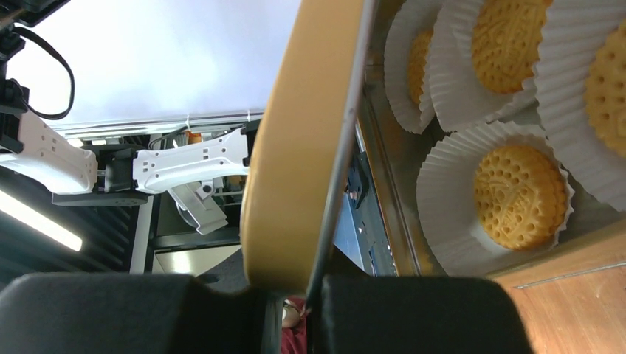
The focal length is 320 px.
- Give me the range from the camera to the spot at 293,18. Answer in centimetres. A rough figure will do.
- around 64 centimeters
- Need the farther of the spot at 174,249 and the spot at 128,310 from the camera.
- the spot at 174,249
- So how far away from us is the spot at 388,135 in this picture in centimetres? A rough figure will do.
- around 23 centimeters
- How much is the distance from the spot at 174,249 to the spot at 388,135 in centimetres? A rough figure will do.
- around 457 centimeters
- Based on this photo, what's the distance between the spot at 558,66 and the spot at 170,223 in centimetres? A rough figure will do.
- around 475 centimeters
